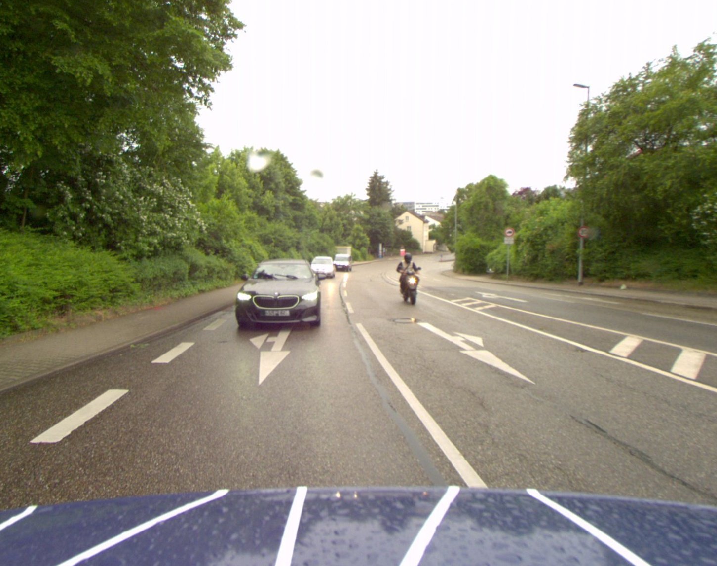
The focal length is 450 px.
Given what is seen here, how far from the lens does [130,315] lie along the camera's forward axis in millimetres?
10796

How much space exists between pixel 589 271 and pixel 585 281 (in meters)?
0.63

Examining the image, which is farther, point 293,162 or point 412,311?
point 293,162

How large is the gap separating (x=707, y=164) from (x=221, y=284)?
716 inches

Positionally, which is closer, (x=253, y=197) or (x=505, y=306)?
(x=505, y=306)

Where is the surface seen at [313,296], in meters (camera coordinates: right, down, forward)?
(-1.09, 0.29, 9.97)

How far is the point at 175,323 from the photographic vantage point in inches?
403

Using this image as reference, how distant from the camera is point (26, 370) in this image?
6.03m

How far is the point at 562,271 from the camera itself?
2699 centimetres

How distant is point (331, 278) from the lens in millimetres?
31131

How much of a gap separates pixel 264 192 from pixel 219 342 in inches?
1601

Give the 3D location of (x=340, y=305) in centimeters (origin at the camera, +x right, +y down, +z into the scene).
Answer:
(-73, 73, 1499)

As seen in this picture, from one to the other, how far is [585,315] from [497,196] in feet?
126

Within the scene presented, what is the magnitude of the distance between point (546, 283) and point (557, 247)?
3581 millimetres

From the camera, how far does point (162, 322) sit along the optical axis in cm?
1027

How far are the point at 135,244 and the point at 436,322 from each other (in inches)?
346

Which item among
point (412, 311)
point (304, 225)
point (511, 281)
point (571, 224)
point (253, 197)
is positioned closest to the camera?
point (412, 311)

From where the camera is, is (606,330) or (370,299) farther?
(370,299)

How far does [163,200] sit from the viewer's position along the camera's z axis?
558 inches

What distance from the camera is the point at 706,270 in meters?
18.3

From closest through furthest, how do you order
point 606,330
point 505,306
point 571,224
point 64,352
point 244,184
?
point 64,352
point 606,330
point 505,306
point 571,224
point 244,184

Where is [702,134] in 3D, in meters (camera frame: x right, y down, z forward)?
(11.51, -5.12, 16.77)

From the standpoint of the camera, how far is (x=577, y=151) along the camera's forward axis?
76.3 feet
